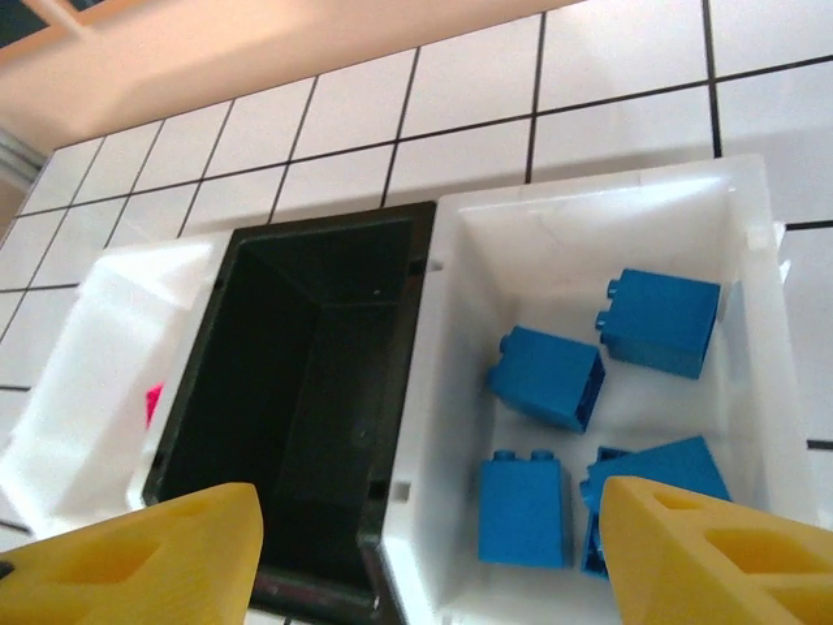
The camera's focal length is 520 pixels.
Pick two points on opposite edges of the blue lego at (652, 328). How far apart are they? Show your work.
True size: about 4.0 cm
Edge pixels: (644, 364), (666, 276)
Size in the image = sqrt((666 - 644)^2 + (364 - 276)^2) = 91 px
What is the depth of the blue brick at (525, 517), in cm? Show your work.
True size: about 3.8 cm
Edge pixels: (525, 461), (525, 565)
Size in the image = 565 - 461 = 104 px
Depth = focal length * true size / size in the image = 520 * 3.8 / 104 = 19.0 cm
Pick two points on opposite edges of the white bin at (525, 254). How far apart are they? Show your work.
True size: about 12.2 cm
Edge pixels: (401, 426), (794, 374)
Size in the image = sqrt((794 - 401)^2 + (426 - 374)^2) = 396 px
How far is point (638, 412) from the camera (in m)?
0.226
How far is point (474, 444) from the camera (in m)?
0.218
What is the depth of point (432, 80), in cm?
38.4
